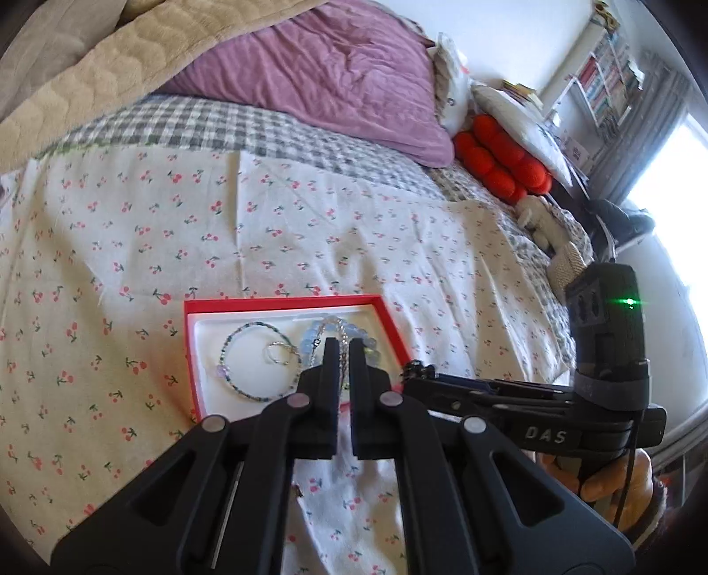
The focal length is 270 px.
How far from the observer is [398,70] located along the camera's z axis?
560mm

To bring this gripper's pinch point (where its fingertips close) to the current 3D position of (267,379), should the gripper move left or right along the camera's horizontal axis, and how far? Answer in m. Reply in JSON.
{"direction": "left", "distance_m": 0.054}

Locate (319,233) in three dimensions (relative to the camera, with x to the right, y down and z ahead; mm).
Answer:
(-29, -58, 347)

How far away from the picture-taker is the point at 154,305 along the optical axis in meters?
0.198

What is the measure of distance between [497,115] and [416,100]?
31.8cm

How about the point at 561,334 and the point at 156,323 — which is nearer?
the point at 156,323

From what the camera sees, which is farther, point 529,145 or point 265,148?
point 529,145

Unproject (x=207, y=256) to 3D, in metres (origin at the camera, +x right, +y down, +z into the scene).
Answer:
(-0.134, -0.022, 0.247)

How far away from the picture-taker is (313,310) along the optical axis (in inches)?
9.12

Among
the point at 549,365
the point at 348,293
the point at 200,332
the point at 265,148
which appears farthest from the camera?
the point at 549,365

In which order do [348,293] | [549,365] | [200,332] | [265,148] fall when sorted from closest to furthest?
[200,332], [348,293], [265,148], [549,365]

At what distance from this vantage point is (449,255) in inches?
17.52

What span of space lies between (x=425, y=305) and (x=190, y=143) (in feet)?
1.259

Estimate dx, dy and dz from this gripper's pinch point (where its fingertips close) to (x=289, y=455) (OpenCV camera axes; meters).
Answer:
(-0.014, 0.012, -0.071)

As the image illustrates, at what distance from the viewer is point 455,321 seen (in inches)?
14.42

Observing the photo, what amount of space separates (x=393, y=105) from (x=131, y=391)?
72.5 cm

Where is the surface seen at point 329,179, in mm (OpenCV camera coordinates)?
(-18, -144, 378)

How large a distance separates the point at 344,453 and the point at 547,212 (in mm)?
918

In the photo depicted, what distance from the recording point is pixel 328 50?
0.459 metres

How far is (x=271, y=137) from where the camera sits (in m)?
0.366

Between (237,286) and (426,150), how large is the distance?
2.058ft

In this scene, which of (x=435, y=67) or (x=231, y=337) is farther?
(x=435, y=67)

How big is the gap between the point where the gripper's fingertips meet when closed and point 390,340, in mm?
127

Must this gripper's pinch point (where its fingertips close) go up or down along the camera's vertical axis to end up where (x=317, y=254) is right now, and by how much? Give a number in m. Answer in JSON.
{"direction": "up", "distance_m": 0.064}

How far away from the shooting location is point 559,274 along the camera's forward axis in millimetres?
500

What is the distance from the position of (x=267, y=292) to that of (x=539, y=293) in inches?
21.45

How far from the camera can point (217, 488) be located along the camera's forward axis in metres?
0.044
